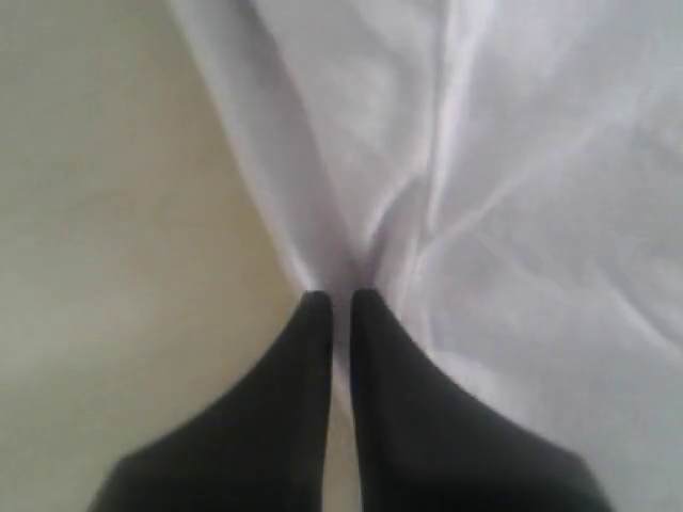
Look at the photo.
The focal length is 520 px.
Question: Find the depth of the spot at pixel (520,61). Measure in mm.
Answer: 128 mm

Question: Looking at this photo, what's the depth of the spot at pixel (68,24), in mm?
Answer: 109 mm

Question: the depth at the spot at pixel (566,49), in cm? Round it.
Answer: 13 cm

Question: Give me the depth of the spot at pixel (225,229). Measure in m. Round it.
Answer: 0.13 m

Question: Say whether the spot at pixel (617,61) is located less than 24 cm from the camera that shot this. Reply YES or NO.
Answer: YES

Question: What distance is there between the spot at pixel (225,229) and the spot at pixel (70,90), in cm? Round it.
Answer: 4 cm

